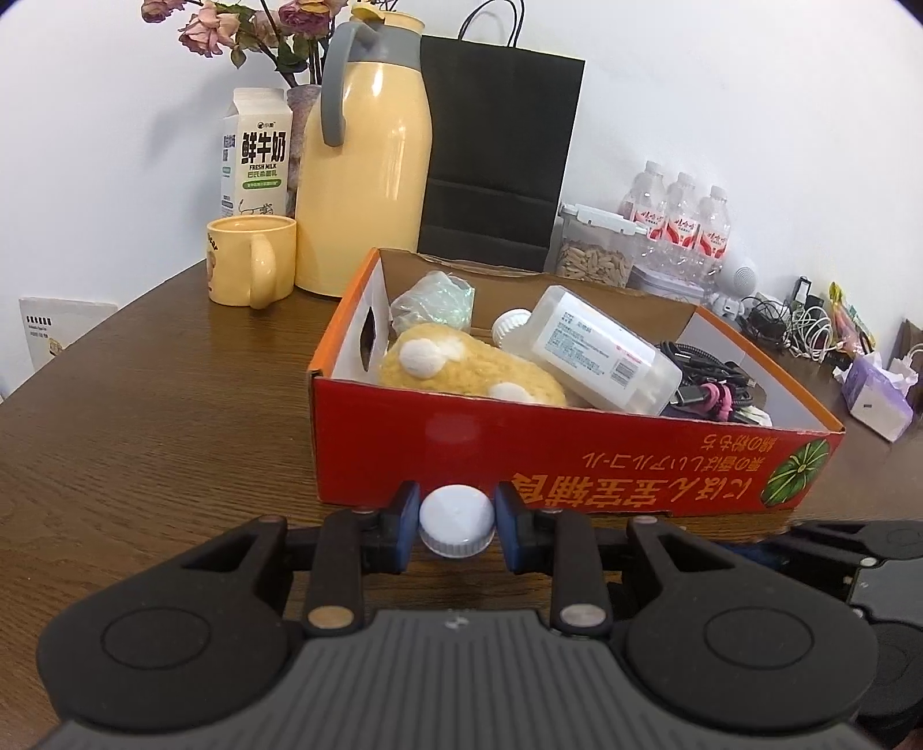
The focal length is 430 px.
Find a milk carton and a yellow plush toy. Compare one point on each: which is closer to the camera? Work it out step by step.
Milk carton: pixel (258, 123), depth ≈ 39.8 cm
Yellow plush toy: pixel (431, 357), depth ≈ 20.7 cm
Comparison: 20.7 < 39.8
Closer: yellow plush toy
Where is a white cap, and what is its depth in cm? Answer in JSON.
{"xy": [456, 514], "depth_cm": 13.2}
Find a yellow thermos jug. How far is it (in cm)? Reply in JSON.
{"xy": [370, 128], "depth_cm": 34.6}
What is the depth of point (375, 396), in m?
0.160
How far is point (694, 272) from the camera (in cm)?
60.8
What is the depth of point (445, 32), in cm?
47.6
